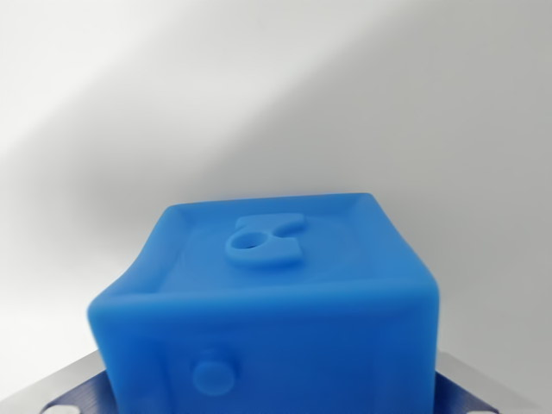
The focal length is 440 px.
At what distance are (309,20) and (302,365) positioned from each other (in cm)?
8.3

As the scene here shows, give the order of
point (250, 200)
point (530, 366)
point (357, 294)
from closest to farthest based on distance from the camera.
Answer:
point (357, 294) < point (250, 200) < point (530, 366)

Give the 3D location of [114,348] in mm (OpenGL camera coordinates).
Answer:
(-28, -23, -73)

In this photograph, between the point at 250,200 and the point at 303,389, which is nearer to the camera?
the point at 303,389

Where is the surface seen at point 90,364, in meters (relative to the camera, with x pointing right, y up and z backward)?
(-0.039, -0.031, -0.088)

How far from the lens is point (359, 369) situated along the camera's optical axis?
0.076 m

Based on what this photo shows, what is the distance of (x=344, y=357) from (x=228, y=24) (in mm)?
84

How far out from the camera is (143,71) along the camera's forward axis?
0.374 ft

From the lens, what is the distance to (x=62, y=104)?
0.382 ft

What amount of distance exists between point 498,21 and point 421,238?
0.198 feet

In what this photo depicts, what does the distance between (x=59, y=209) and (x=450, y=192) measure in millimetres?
111

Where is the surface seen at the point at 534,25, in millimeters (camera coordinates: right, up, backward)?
(64, 46, -111)

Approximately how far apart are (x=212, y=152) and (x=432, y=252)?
70 millimetres

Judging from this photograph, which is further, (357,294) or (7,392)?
(7,392)

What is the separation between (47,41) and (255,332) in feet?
0.303

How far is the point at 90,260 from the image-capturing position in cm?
13.0

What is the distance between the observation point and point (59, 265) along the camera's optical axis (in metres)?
0.130

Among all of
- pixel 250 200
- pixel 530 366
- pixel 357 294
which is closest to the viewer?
pixel 357 294

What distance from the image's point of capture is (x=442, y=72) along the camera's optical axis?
0.377ft

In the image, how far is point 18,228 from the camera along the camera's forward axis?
0.415 ft

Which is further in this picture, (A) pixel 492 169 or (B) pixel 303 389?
(A) pixel 492 169

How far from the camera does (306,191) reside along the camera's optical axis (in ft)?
0.408

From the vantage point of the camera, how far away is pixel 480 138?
0.120 meters
